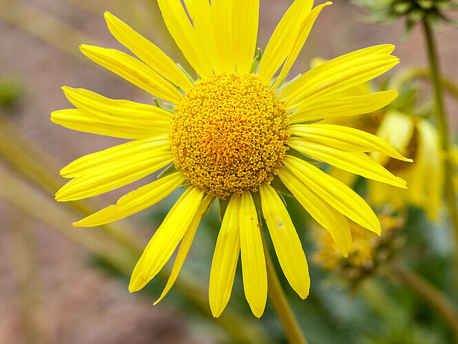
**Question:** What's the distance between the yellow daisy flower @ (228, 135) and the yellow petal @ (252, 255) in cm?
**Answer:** 2.2

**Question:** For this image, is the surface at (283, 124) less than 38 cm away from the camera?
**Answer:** Yes

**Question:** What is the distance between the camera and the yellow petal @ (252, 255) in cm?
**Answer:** 17.6

